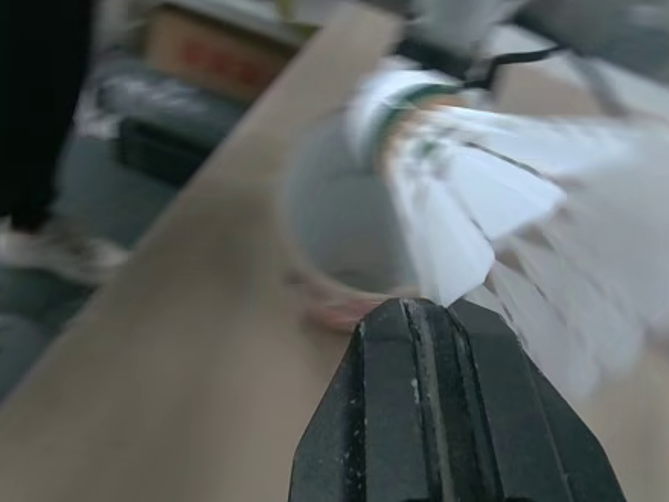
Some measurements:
What's the camera's distance to the spot at column 72, row 252?
120.4 cm, roughly.
Please report the distance between the lens and the spot at column 6, row 420.
The depth is 25.4 cm.
So how far away from us is the spot at column 364, row 333 in this picture?
7.6 cm.
How far is the spot at column 300, row 456 located from the spot at column 6, row 420?
About 23.7 cm, straight-line.
From this vantage point, how far off is the spot at column 300, row 456?
About 6.3 cm from the camera.
I'd like to know the distance between the spot at column 72, row 252 and the spot at column 529, row 165.
Just about 121.5 cm.
The spot at column 371, row 319 from the spot at column 364, row 333, distance?
Estimated: 0.4 cm.
